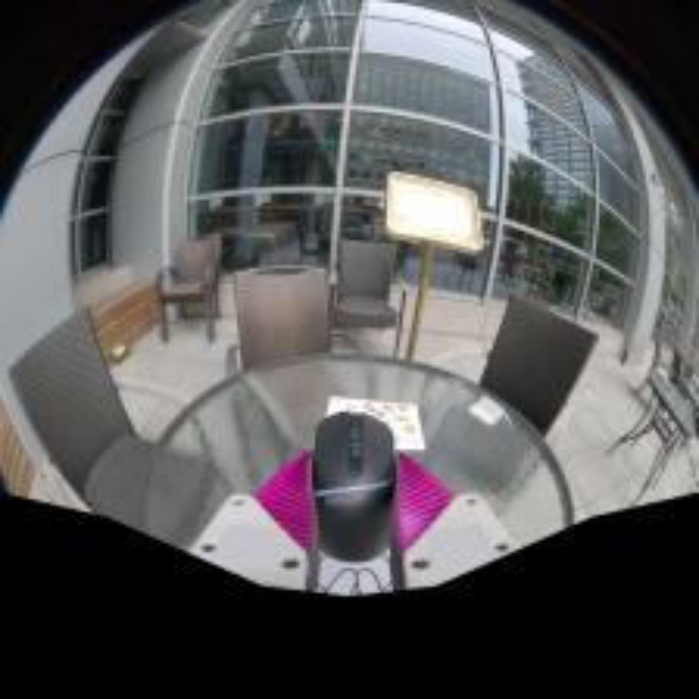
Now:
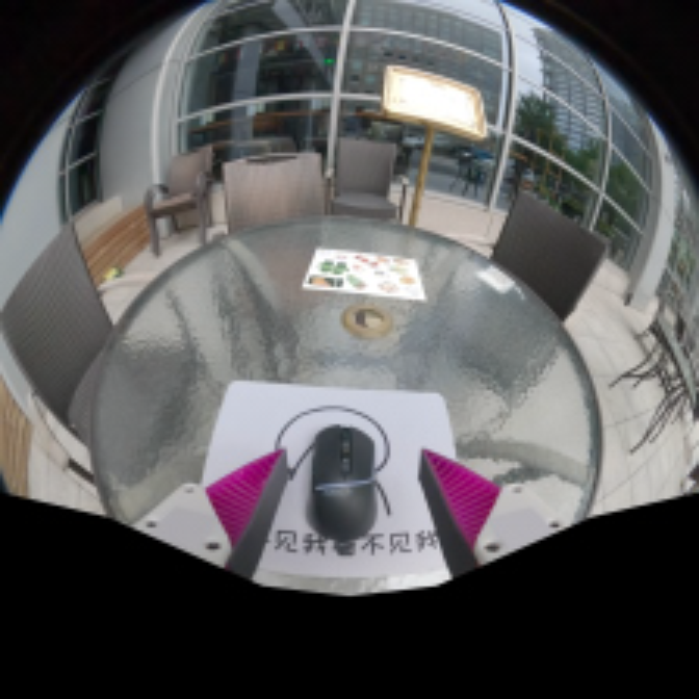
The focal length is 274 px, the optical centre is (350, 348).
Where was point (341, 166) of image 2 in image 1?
[344, 270]
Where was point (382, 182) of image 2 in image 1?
[382, 284]
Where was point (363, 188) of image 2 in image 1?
[365, 291]
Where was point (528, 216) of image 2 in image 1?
[521, 321]
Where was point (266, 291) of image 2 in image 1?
[290, 441]
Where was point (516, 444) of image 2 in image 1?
hidden
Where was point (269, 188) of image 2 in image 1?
[279, 302]
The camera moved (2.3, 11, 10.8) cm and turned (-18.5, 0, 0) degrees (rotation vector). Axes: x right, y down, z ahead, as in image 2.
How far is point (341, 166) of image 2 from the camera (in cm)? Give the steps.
Match in image 1: (344, 270)
Lens distortion: too large to triangulate
Depth ≈ 204.0 cm
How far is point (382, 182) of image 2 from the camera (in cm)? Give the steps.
Match in image 1: (382, 284)
Lens distortion: too large to triangulate
Depth ≈ 216.0 cm
